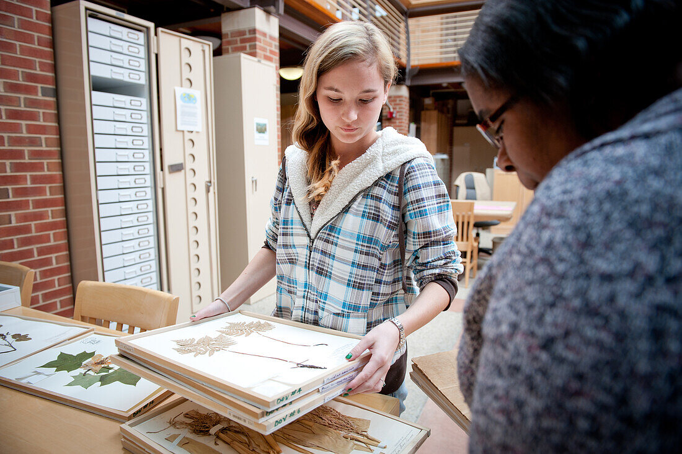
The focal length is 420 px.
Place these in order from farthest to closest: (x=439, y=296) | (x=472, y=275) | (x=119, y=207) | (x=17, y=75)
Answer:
(x=472, y=275)
(x=119, y=207)
(x=17, y=75)
(x=439, y=296)

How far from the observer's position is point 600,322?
285mm

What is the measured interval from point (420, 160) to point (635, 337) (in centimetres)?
87

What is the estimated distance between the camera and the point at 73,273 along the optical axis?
275 centimetres

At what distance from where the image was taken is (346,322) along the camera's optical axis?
108 cm

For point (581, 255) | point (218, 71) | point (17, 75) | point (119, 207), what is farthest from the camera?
point (218, 71)

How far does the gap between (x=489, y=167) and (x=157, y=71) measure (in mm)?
13828

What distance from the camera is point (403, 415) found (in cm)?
241

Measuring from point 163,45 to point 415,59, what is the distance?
6.50 metres

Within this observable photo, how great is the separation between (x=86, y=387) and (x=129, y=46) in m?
2.52

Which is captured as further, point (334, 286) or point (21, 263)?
point (21, 263)

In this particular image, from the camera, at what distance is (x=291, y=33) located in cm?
528

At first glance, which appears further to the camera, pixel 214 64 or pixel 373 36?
pixel 214 64

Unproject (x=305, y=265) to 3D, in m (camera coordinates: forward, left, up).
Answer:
(1.18, 0.10, -0.11)

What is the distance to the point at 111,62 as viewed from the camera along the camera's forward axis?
271 cm

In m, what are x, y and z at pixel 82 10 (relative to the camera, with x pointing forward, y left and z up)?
(2.44, 1.50, 1.26)

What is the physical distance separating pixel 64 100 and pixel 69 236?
854mm

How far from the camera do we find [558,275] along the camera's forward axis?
30 centimetres

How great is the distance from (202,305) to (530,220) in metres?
3.59

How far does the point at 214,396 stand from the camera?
69cm

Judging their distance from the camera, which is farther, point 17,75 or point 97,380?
point 17,75

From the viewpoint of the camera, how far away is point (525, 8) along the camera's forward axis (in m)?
0.43

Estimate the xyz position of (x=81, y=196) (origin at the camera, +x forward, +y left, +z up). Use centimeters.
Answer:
(265, 164, 19)
